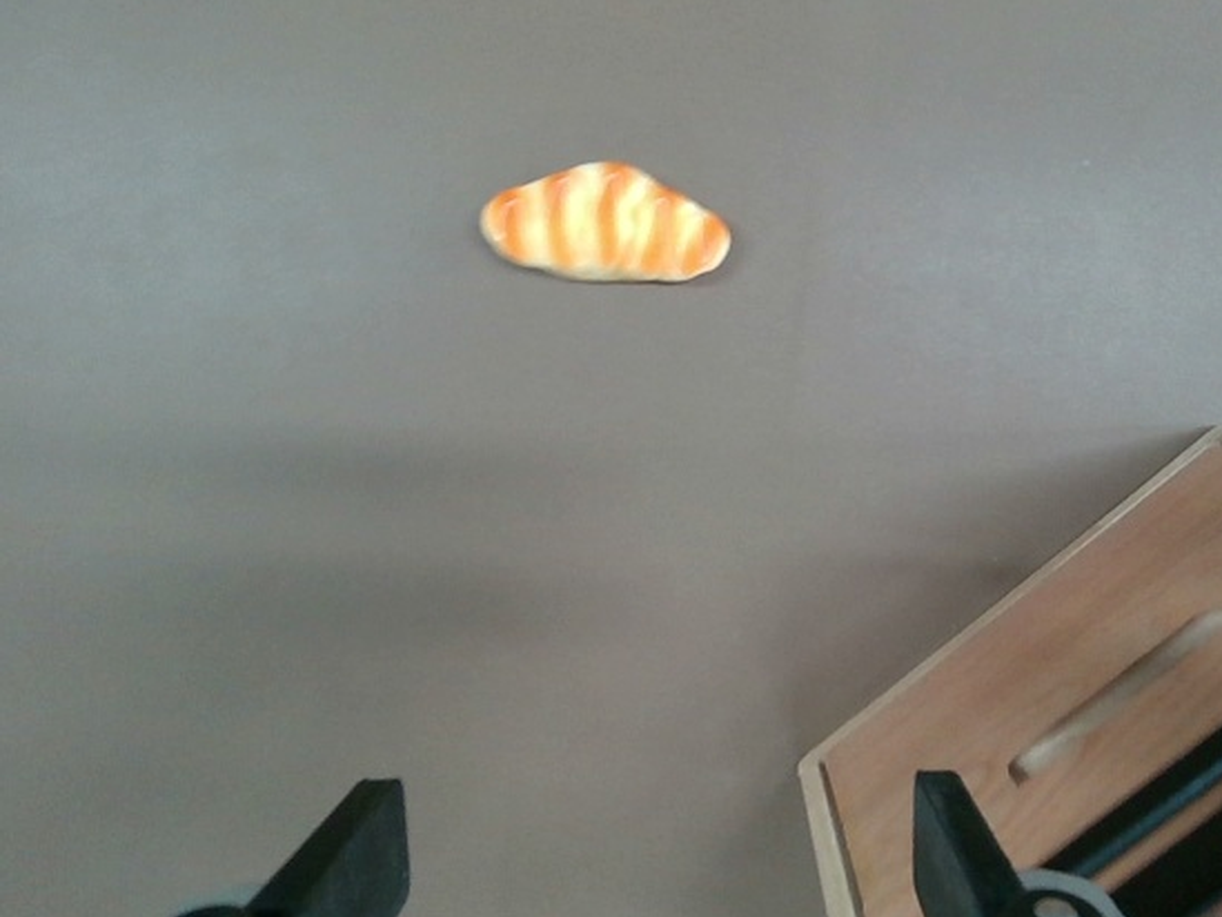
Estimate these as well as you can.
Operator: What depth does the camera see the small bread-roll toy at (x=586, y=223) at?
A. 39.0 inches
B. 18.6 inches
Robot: B
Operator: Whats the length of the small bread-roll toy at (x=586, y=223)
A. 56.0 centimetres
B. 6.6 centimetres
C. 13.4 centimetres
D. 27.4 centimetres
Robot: C
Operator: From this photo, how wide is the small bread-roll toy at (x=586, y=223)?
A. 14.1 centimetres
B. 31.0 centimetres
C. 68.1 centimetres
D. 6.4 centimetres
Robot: D
